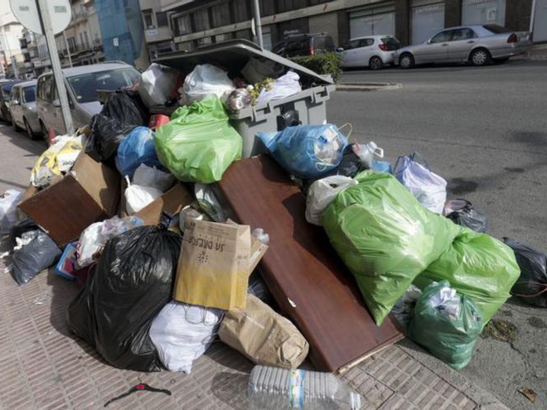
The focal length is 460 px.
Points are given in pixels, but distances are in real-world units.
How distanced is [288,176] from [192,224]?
926 millimetres

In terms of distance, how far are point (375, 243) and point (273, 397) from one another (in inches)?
37.7

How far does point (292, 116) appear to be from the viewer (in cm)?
397

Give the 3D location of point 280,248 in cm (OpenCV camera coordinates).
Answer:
(4, 27, 288)

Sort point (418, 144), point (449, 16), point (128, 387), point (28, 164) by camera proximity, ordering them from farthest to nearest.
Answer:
point (449, 16)
point (28, 164)
point (418, 144)
point (128, 387)

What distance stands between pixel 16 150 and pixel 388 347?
398 inches

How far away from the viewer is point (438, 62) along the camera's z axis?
16.8 m

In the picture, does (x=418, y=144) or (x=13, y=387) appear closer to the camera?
(x=13, y=387)

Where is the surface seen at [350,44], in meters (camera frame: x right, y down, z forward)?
(3.34, -7.04, 20.24)

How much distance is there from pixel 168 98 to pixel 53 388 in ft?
10.3

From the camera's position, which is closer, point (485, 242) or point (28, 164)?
point (485, 242)

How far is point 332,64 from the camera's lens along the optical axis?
13344 mm

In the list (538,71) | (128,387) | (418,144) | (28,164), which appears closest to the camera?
(128,387)

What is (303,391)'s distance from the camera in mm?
2261

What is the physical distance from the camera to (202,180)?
317 centimetres

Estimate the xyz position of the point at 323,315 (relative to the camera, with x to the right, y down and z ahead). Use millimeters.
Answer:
(279, 618, 2583)

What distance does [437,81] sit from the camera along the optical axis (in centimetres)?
1241

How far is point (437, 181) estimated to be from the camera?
3.48 metres

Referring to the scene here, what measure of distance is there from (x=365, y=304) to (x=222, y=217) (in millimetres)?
1148

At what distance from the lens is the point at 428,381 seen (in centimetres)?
237

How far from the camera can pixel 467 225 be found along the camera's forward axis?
11.5ft

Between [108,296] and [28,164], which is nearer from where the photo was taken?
[108,296]

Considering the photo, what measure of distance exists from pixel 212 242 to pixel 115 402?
3.20 ft
